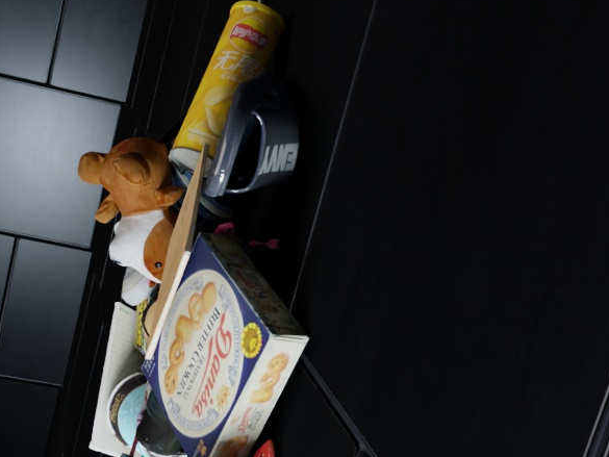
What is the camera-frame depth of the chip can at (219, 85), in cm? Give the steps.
Edges: (260, 0), (186, 170)
Real span across the view ≈ 22.9 cm
Apparent span = √((260 - 186)² + (170 - 0)²) = 185 px
Focal length ≈ 960 px
Distance from the camera = focal length × real span / apparent span = 960 × 22.9 / 185 = 118.8 cm
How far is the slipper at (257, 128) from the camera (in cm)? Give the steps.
Edges: (266, 72), (222, 197)
Real span across the view ≈ 14.3 cm
Apparent span = √((266 - 222)² + (197 - 72)²) = 133 px
Distance from the camera = focal length × real span / apparent span = 960 × 14.3 / 133 = 103.2 cm
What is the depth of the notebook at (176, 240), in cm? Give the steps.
Edges: (207, 166), (144, 352)
Real span across the view ≈ 20.9 cm
Apparent span = √((207 - 144)² + (352 - 166)²) = 196 px
Distance from the camera = focal length × real span / apparent span = 960 × 20.9 / 196 = 102.4 cm
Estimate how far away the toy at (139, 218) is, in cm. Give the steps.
Edges: (110, 149), (160, 282)
Real span across the view ≈ 17.7 cm
Apparent span = √((160 - 110)² + (282 - 149)²) = 142 px
Distance from the camera = focal length × real span / apparent span = 960 × 17.7 / 142 = 119.7 cm
